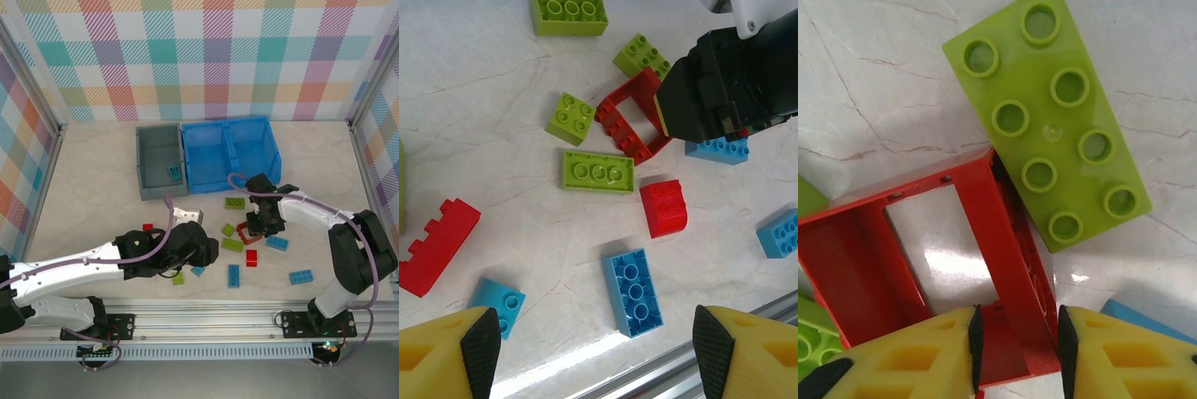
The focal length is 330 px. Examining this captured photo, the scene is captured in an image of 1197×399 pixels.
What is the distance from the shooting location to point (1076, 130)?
84 millimetres

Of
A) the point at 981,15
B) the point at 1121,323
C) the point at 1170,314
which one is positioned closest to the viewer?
the point at 1121,323

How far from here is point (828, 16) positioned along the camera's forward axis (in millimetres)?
100

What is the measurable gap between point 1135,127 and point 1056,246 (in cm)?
4.4

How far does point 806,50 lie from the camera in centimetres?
10.4

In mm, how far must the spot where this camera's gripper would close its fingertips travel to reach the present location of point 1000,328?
25

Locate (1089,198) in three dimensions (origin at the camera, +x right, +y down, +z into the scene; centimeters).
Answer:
(2.5, 0.0, 8.9)

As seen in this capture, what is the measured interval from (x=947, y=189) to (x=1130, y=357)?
73mm

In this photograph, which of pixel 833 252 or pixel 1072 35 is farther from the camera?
pixel 833 252

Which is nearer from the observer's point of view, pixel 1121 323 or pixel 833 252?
pixel 1121 323

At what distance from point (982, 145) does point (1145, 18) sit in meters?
0.06

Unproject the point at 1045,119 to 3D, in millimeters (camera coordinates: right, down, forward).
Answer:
(12, -21, 84)

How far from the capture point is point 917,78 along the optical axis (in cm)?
10.2

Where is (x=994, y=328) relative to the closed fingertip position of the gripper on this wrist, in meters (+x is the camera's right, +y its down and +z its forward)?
(-0.007, 0.010, 0.024)

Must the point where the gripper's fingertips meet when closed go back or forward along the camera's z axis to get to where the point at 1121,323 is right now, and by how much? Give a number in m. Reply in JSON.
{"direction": "back", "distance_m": 0.018}

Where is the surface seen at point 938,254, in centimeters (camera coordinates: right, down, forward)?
(-2.1, 2.0, 12.0)

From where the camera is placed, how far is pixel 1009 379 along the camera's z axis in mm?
97

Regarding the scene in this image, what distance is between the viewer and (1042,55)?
3.13 inches

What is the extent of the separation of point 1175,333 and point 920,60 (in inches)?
5.07

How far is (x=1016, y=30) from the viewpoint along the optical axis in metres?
0.08

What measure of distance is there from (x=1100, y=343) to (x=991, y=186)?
0.135ft

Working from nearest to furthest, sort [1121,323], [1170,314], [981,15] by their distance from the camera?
1. [1121,323]
2. [981,15]
3. [1170,314]

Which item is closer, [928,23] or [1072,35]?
[1072,35]

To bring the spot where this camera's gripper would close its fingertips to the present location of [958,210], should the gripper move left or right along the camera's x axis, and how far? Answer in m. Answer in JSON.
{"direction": "left", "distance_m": 0.020}

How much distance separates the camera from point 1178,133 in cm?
9.8

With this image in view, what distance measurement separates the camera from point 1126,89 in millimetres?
96

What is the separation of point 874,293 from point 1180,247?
105mm
